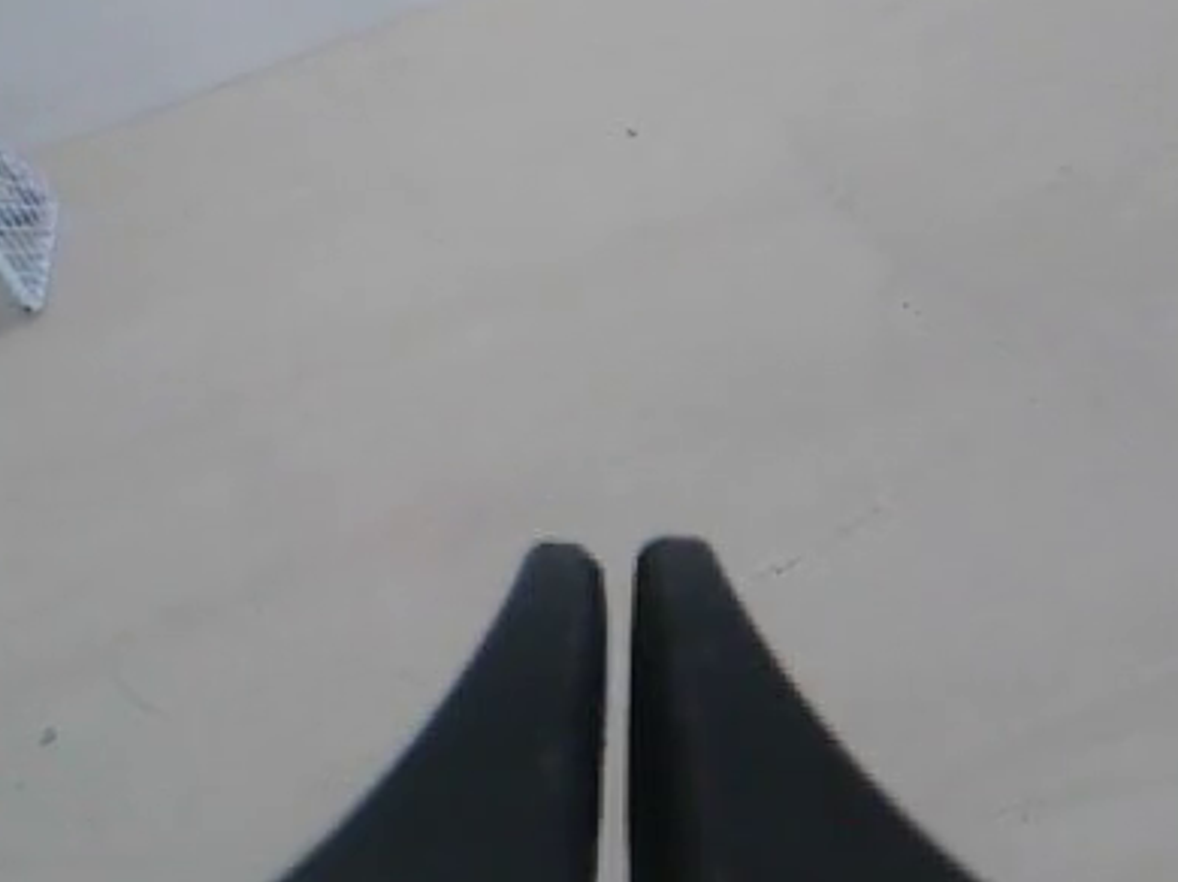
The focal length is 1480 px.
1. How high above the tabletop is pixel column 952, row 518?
0.0 inches.
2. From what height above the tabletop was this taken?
10.5 inches.
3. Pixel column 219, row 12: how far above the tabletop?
1.4 inches.
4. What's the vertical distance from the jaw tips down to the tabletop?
6.9 inches.
